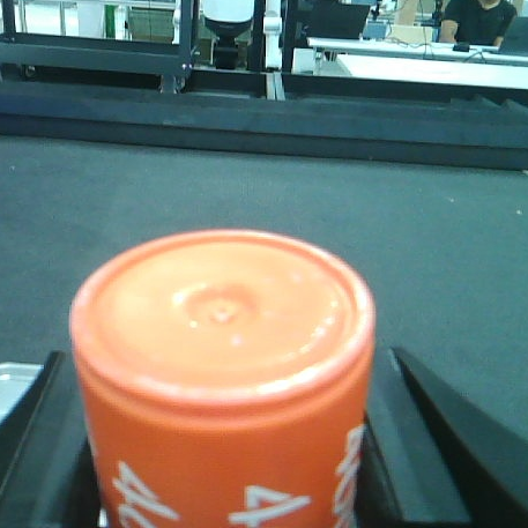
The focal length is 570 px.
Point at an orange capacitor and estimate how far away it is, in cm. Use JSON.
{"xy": [222, 356], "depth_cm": 7.3}
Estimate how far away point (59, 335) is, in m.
0.531
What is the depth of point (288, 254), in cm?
9.8
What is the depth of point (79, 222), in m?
0.756
